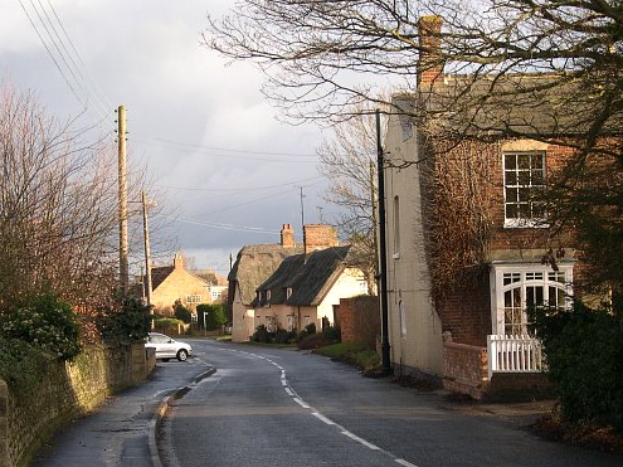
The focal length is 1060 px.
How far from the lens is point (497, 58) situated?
1393 centimetres

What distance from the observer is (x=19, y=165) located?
68.5 feet

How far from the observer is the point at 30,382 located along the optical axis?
14905mm

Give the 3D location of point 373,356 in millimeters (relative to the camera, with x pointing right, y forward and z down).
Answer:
(2561, 44277, 5124)

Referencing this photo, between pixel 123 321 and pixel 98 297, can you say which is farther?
pixel 123 321

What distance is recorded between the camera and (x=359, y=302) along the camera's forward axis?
54.7m

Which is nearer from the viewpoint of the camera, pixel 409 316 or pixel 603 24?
pixel 603 24

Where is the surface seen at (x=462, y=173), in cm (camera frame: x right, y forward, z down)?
(418, 2955, -167)

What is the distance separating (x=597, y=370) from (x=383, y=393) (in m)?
13.5

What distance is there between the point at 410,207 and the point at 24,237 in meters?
17.3

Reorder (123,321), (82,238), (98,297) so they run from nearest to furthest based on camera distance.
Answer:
(82,238) → (98,297) → (123,321)

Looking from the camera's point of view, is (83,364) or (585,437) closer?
(585,437)

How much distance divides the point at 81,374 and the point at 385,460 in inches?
414

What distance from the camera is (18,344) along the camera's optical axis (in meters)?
16.6

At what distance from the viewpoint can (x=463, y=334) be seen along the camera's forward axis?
1178 inches

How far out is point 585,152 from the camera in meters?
14.9

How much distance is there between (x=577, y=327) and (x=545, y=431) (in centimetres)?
180

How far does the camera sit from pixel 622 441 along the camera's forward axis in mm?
15068

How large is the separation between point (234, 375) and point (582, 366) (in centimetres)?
2521

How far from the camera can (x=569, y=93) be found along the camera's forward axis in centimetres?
1550

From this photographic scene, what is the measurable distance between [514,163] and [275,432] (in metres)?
14.0

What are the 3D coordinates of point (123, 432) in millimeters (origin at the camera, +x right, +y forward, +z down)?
(-3344, 18909, 3547)

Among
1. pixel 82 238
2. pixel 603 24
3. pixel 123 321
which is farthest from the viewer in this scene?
pixel 123 321
